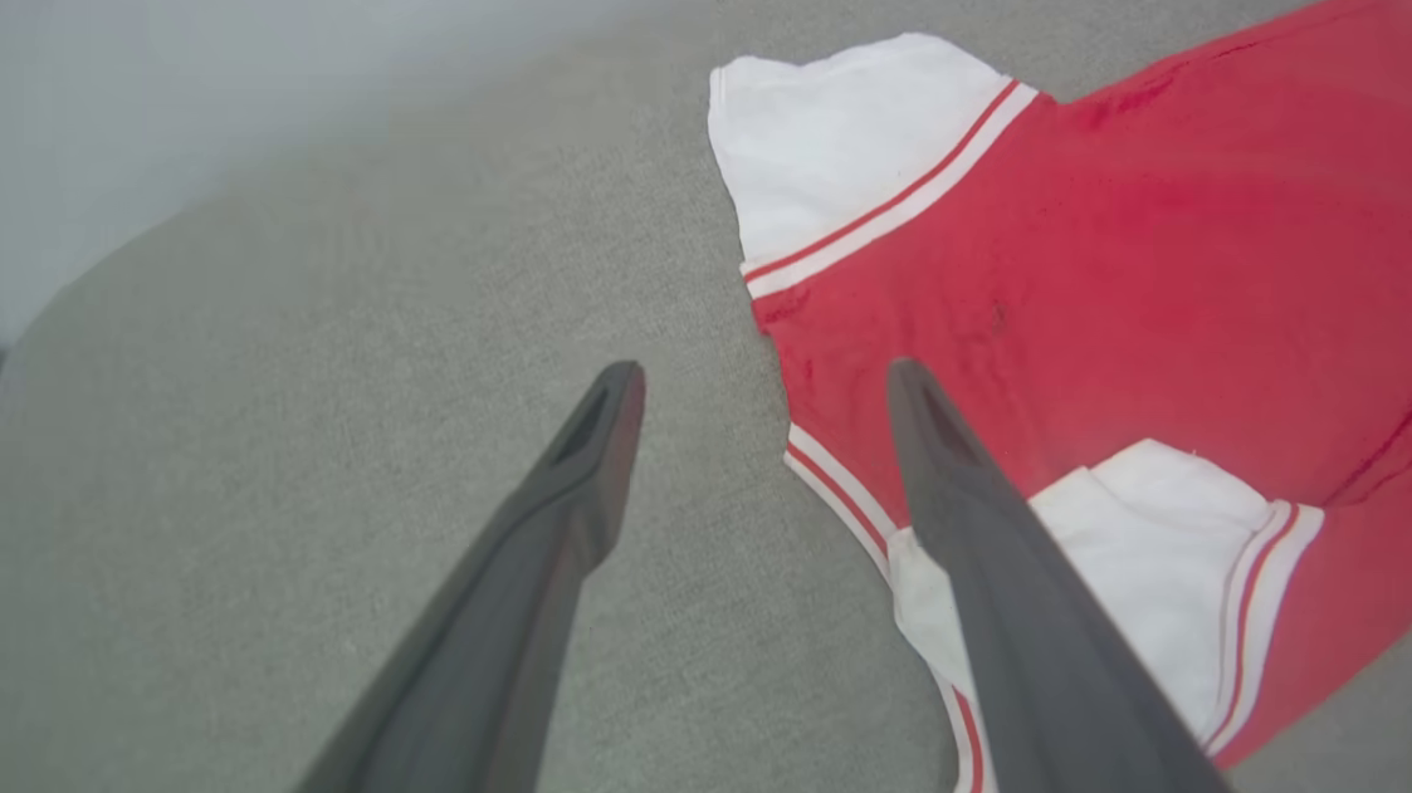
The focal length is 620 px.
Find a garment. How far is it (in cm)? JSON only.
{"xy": [1181, 269], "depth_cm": 27.1}
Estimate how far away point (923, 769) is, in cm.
21.4
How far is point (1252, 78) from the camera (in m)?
0.308
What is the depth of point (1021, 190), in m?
0.290
